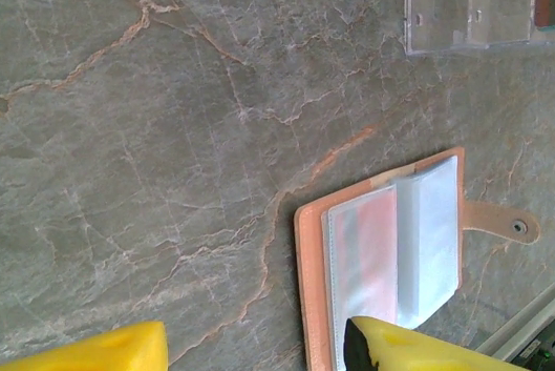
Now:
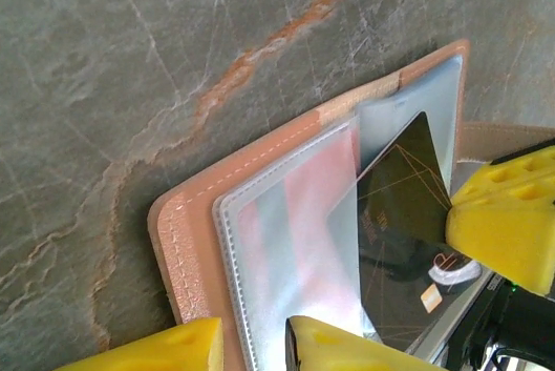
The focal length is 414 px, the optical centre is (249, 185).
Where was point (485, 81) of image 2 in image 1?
[487, 175]
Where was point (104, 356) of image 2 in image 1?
on the gripper
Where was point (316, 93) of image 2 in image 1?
[365, 171]
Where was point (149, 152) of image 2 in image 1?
[291, 189]
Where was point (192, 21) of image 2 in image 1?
[312, 136]
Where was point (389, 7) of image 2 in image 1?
[407, 129]
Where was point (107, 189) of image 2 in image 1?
[276, 201]
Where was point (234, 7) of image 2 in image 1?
[329, 130]
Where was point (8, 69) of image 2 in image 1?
[255, 151]
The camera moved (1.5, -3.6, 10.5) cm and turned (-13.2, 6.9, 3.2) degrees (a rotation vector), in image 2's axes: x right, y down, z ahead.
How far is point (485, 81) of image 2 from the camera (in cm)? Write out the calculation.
Same point in image 1: (487, 175)
Lens distortion: small
With the camera's turn undone = (487, 175) rotated by (13.2, -6.9, -3.2) degrees = (428, 69)
Disparity in x = 428 - 485 = -57 px
Pixels from centre = 428 - 249 = 179 px
Depth = (focal length · move right - pixels from centre · move ahead) / disparity = (414 · 1.5 - 179 · 10.5) / (-57) = (621 - 1879.5) / (-57) = -1258.5 / (-57) = 22.1 cm
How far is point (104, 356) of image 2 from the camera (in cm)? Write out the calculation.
Same point in image 1: it moves with the camera, so can't triangulate
Depth ≈ 7.2 cm
